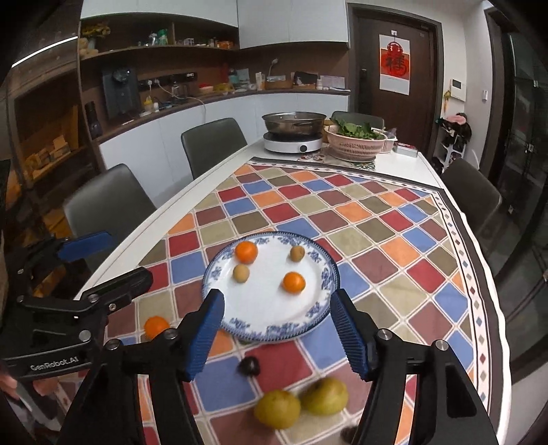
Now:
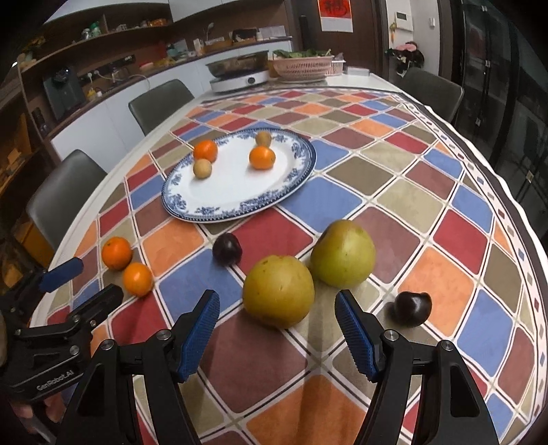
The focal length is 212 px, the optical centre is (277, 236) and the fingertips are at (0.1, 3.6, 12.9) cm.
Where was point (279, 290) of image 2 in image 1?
[278, 416]
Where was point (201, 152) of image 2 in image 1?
[243, 254]
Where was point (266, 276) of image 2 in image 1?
[272, 406]
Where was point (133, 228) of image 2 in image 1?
[171, 305]
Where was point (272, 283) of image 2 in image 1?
[275, 412]
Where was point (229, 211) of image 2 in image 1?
[257, 333]
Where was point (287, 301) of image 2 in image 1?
[281, 421]
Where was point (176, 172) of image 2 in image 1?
[216, 262]
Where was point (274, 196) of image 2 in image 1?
[294, 332]
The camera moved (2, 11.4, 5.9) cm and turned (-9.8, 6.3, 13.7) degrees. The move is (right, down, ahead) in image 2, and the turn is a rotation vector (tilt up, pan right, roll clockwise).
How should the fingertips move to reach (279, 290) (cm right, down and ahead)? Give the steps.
Match in image 1: (278, 416)
Lens distortion: too large to triangulate
Depth by eye ≈ 11.9 cm
Right of the camera = (x - centre x) · depth / focal length = (279 - 277) · 11.9 / 212 = 0.1 cm
Down from the camera = (y - centre y) · depth / focal length = (290 - 236) · 11.9 / 212 = 3.0 cm
From the fingertips = (right, down, depth) - fingertips = (0.1, 3.0, 11.9) - (0.1, 3.6, 12.9) = (0.0, -0.6, -1.0) cm
Between the fingers? yes
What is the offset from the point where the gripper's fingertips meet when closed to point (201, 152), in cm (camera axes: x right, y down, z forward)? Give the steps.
Match in image 1: (243, 254)
Lens distortion: too large to triangulate
Depth by eye ≈ 28.2 cm
Right of the camera ≈ -11.1 cm
Down from the camera ≈ -12.4 cm
From the fingertips = (right, down, depth) - fingertips = (-11.1, -12.4, 28.2) - (0.1, 3.6, 12.9) = (-11.2, -16.0, 15.3) cm
Between the fingers? no
